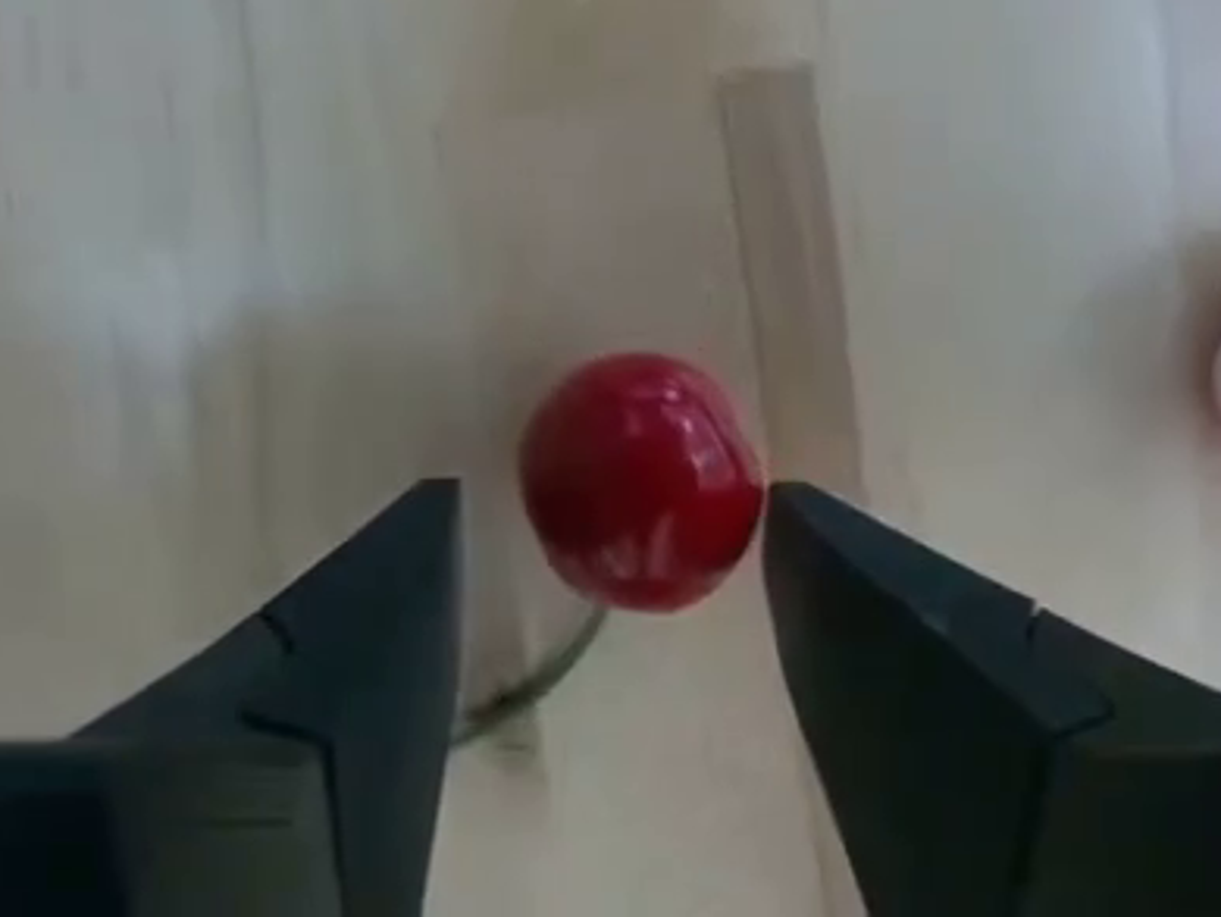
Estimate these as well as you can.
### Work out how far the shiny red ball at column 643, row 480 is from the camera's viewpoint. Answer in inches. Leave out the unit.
4.2

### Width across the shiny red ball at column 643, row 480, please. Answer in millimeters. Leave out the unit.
25

